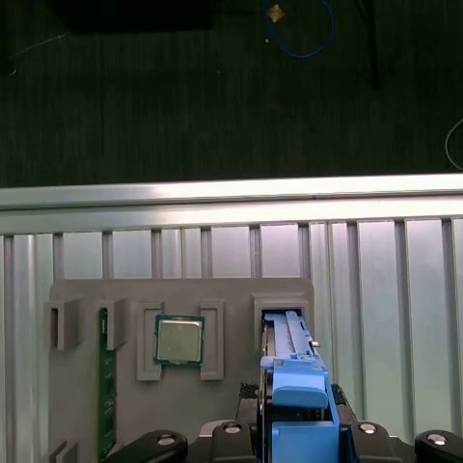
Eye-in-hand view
Q: Which has the lower depth value, the processor chip at (180, 340) or the disk at (299, 395)?
A: The disk
Q: To grasp the processor chip at (180, 340), what opening width is needed? Round it. Spell it out.
A: Four centimetres
Q: Tell me the distance from the viewpoint to the plate at (222, 294). Round it. Spell it out.
A: Thirty centimetres
